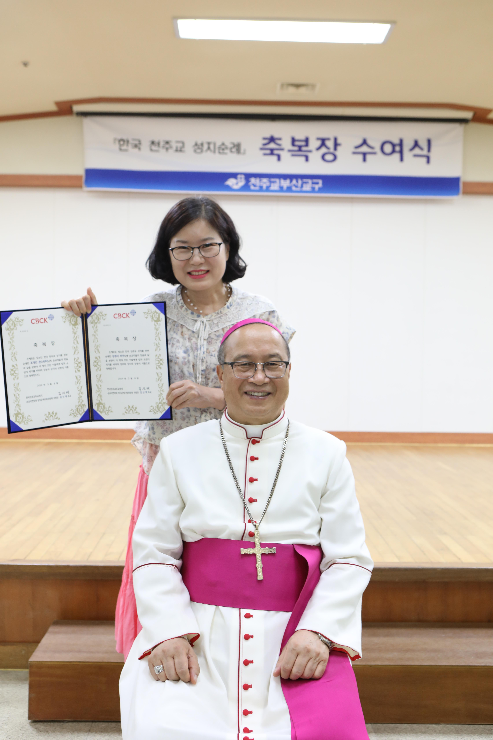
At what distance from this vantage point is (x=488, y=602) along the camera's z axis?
2418 mm

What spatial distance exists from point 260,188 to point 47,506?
11.7ft

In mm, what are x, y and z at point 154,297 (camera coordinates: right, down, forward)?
(-304, -240, 1902)

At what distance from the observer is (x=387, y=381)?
19.1 feet

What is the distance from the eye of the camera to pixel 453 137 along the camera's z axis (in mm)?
5496

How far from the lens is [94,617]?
94.4 inches

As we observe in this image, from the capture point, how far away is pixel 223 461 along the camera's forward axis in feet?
5.14

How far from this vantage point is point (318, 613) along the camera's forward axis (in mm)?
1426

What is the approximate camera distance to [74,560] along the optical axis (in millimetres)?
2434

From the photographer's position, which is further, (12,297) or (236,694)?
(12,297)

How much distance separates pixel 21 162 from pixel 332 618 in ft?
18.0

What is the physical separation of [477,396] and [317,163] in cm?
282

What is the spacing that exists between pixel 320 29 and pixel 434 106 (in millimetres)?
1768

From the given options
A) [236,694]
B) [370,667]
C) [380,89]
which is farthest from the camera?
[380,89]

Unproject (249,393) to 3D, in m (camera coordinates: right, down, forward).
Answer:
(0.01, 0.06, 1.53)

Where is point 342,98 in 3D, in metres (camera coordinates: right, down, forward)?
(0.87, -2.45, 5.20)

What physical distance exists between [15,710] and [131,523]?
87cm

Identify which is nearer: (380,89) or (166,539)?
(166,539)

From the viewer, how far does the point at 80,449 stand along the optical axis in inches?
209

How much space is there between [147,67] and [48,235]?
194 cm

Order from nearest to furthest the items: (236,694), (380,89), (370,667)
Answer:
(236,694)
(370,667)
(380,89)

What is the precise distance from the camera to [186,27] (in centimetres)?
399

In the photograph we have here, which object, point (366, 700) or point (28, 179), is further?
point (28, 179)
